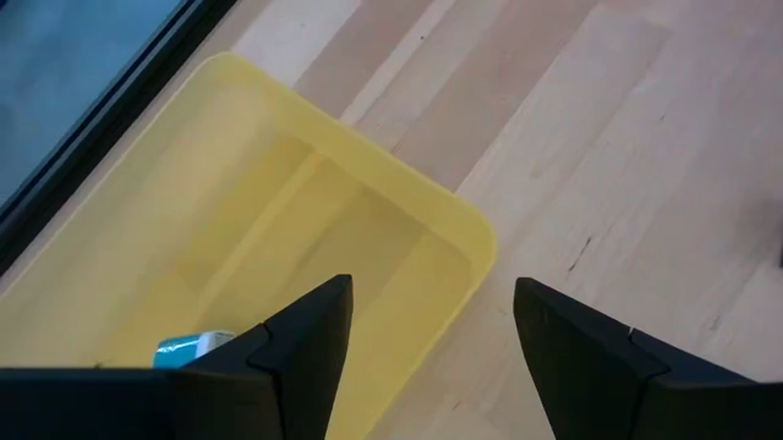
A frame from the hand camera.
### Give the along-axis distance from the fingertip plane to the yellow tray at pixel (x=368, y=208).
Approximately 13.0 centimetres.

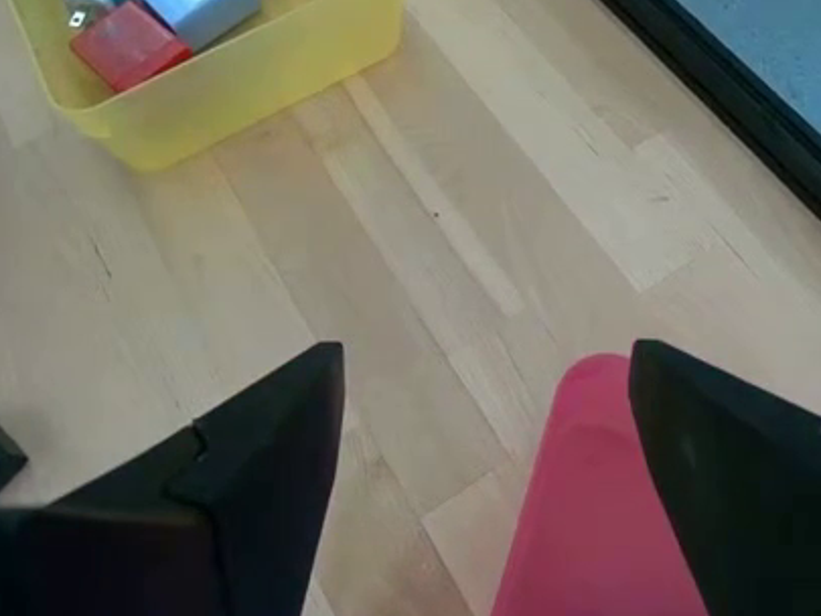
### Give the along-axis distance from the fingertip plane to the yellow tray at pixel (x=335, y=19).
Approximately 25.5 centimetres.

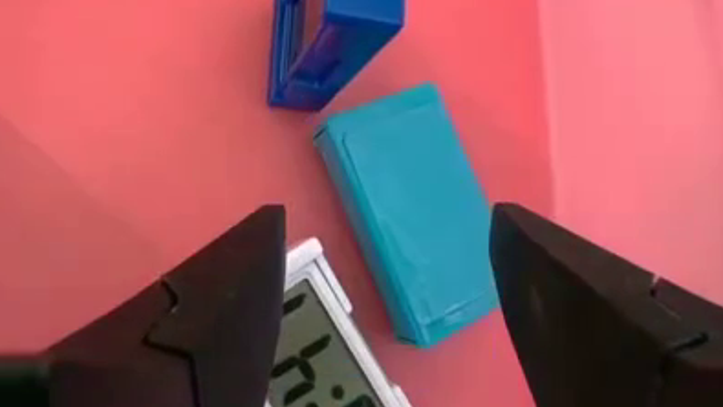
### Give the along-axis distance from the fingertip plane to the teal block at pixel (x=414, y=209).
Approximately 3.9 centimetres.

